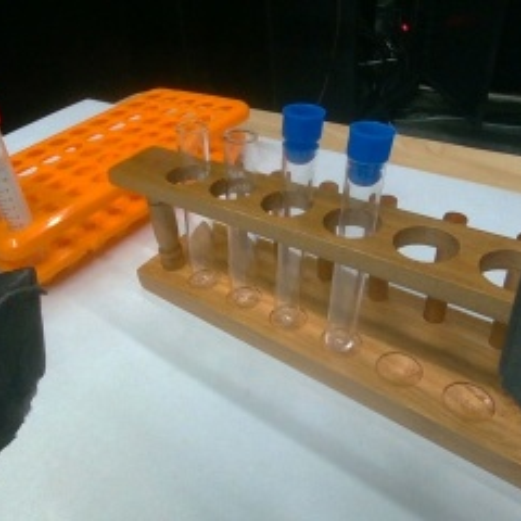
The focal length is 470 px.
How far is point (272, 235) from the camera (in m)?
0.197
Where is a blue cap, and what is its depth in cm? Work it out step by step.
Pixel: (302, 113)
Edge pixels: (303, 105), (303, 161)
Size in the image = 161 - 105 = 56 px
Real size ~ 2.1 cm
Distance = focal length * real size / size in the image = 470 * 2.1 / 56 = 17.6 cm
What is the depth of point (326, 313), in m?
0.247
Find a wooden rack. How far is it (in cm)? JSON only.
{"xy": [420, 372], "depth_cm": 21.0}
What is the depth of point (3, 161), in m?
0.265
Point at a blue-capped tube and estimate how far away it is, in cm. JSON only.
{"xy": [372, 135], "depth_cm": 16.3}
